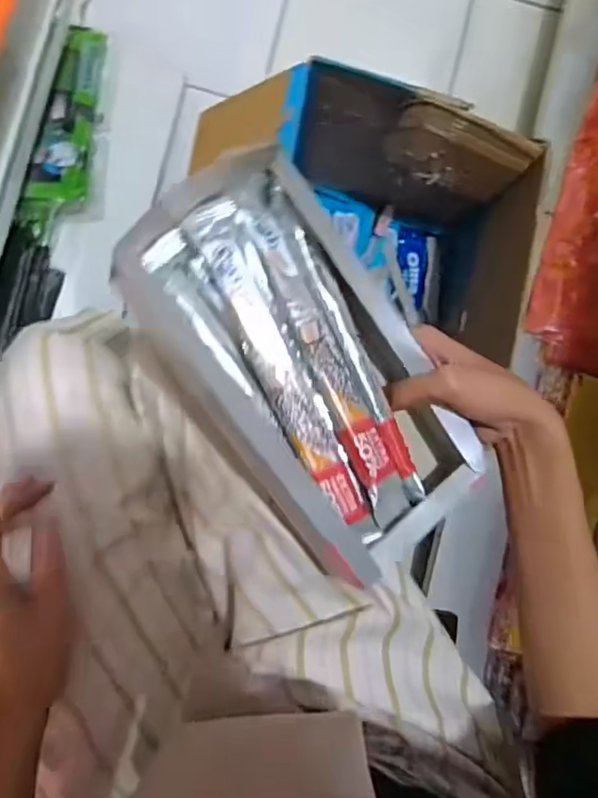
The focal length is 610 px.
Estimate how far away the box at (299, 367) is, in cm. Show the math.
Edges: (170, 189), (422, 540)
Physical size ≈ 26.9 cm
Size in the image = √((422 − 170)² + (540 − 189)²) = 432 px
Depth = focal length × physical size / size in the image = 610 × 26.9 / 432 = 38.0 cm
